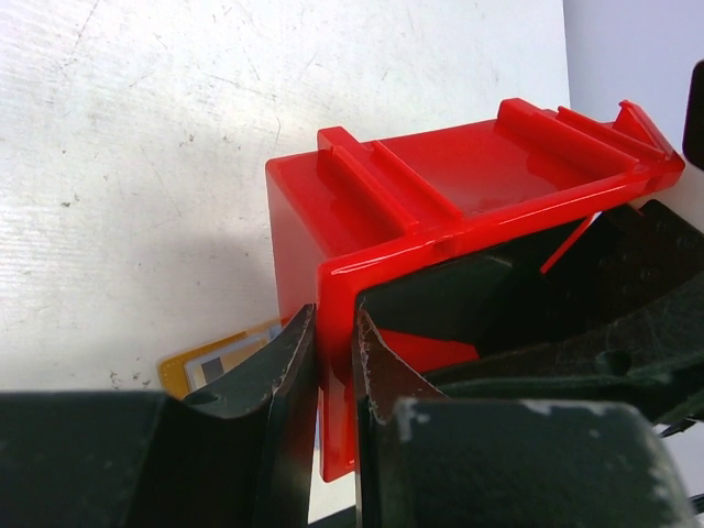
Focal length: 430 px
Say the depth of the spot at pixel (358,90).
approx. 38.3 centimetres
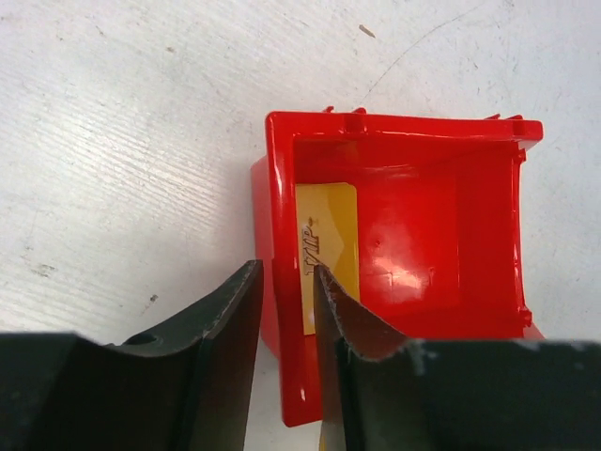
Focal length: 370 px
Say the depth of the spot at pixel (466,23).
approx. 26.4 centimetres
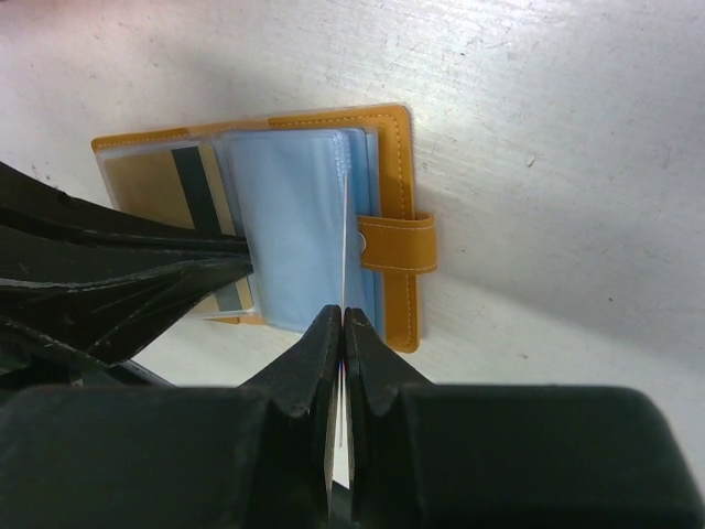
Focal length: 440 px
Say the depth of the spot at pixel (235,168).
approx. 18.5 centimetres
